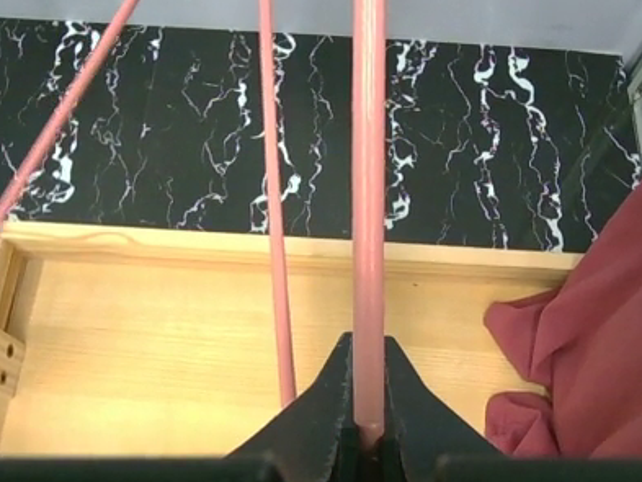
From where this photo was taken, how far away is the surface at <490, 111>? I'd estimate 26.1 in.
Please report the distance between the lens and the surface at <280, 174>. That's 25.0 in.
How far does the surface at <548, 139> lie from the point of view of this shot? Around 25.6 in.
